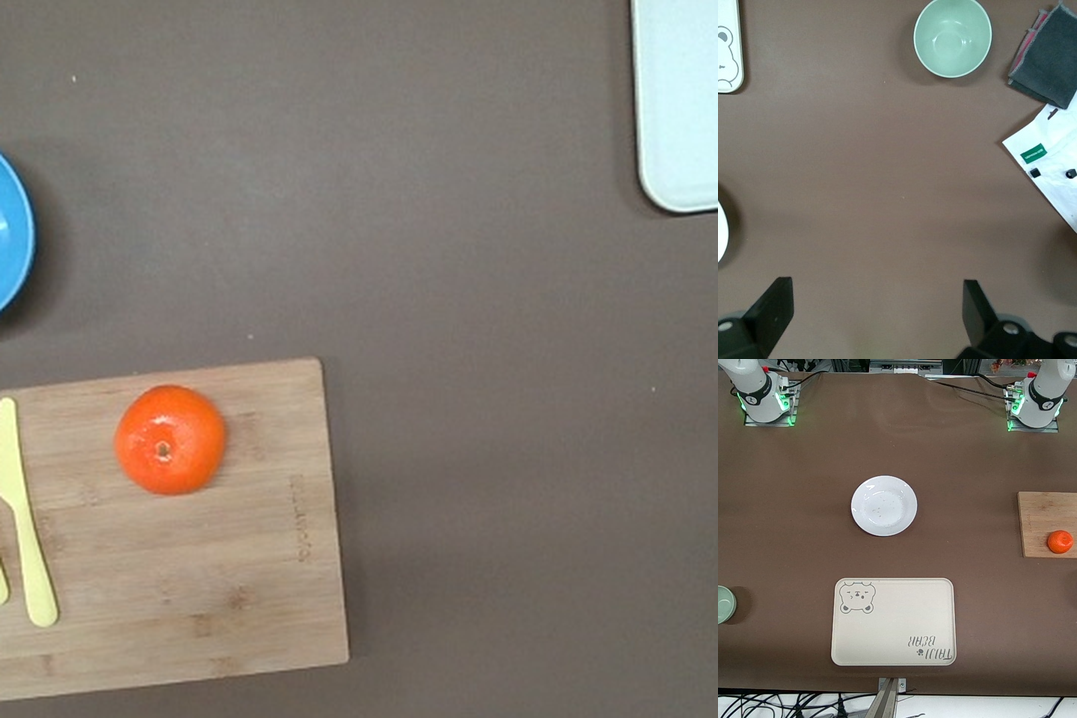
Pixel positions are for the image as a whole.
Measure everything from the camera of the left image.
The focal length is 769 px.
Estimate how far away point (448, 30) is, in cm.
53.2
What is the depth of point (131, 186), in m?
0.54
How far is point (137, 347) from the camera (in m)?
0.56
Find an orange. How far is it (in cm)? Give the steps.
Location: (171, 440)
Endpoints: (146, 490), (195, 391)
Size in the image = sqrt((195 - 146)**2 + (490 - 391)**2) = 110 px
Physical size ~ 7.5 cm
Depth = focal length * physical size / size in the image = 769 * 7.5 / 110 = 52.4 cm
